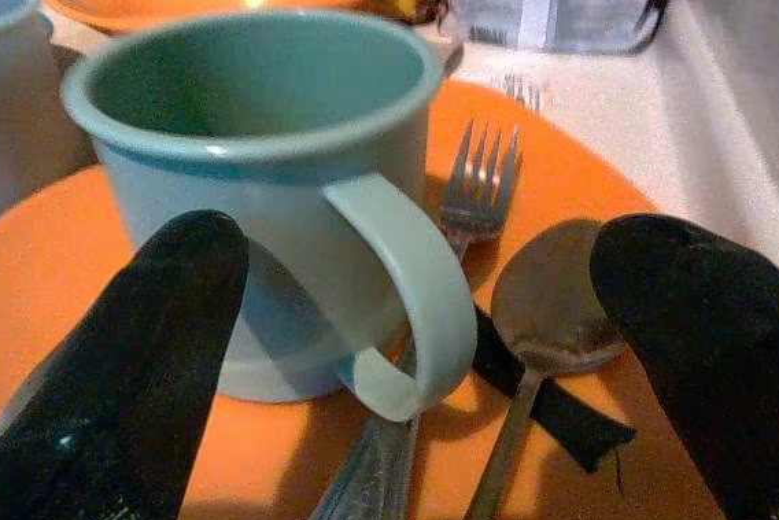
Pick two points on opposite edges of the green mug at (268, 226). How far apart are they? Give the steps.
Real span ≈ 10.5 cm
Edges: (244, 14), (289, 400)
Span in the image = √((289 − 244)² + (400 − 14)²) = 389 px
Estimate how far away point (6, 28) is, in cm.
18.0
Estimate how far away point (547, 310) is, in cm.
15.4
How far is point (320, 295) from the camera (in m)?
0.12
